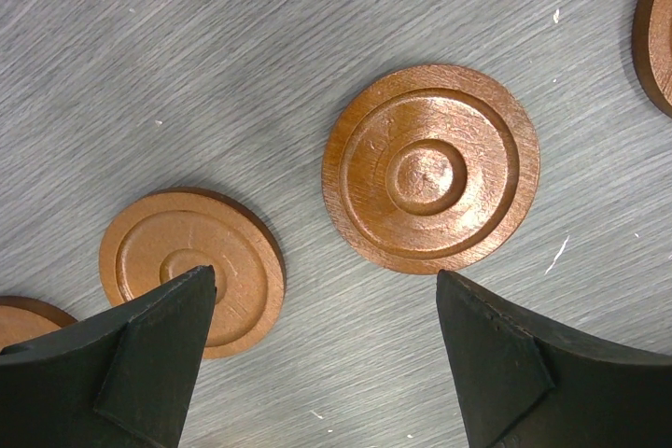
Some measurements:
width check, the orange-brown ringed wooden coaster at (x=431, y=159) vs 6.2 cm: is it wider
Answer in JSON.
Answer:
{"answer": true}
